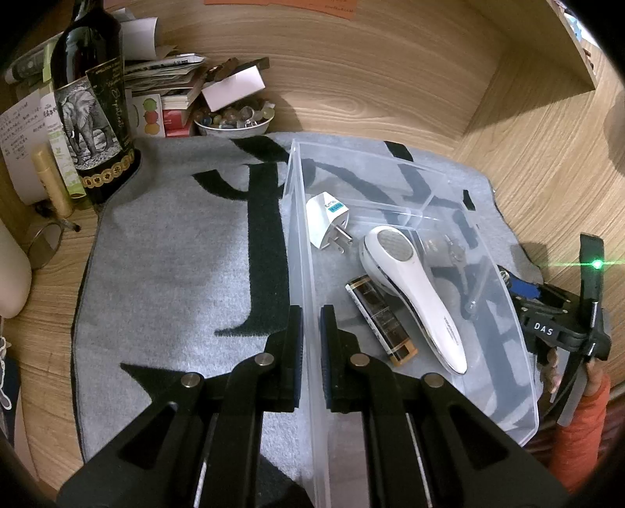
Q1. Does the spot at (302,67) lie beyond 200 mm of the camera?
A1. yep

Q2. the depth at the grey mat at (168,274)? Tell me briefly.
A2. Depth: 169 mm.

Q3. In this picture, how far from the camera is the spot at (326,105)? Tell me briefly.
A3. It's 338 mm away.

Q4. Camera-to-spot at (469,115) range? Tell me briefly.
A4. Estimated at 368 mm.

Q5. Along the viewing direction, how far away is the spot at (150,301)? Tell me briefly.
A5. About 152 mm from the camera.

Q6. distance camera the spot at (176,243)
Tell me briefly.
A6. Approximately 185 mm.

